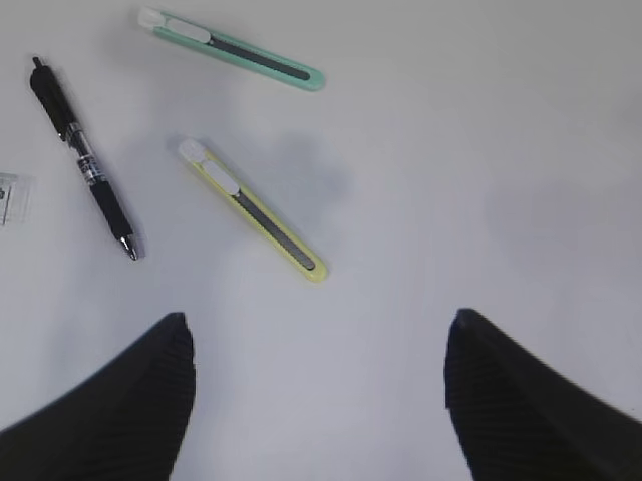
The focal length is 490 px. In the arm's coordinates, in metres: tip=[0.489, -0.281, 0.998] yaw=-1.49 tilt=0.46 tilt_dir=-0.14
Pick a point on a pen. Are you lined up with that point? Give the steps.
Pen: at (45, 85)
Going straight down, the gripper lands at: (278, 266)
Offset right in the image ~ -0.147 m
Offset up in the image ~ 0.117 m
Image right, in the arm's axes = (cos(yaw), sin(yaw)) = (cos(-1.49), sin(-1.49)) = (0.081, -0.997)
Image up, in the arm's axes = (-sin(yaw), cos(yaw)) = (0.997, 0.081)
Move = offset right * image right + offset up * image up = -0.147 * (0.081, -0.997) + 0.117 * (0.997, 0.081) = (0.105, 0.156) m
Target = tip + move = (0.489, -0.281) + (0.105, 0.156) = (0.594, -0.125) m
Length of the move = sqrt(0.105**2 + 0.156**2) = 0.188 m
Lined up (within 0.02 m)? 0.188 >= 0.02, so no
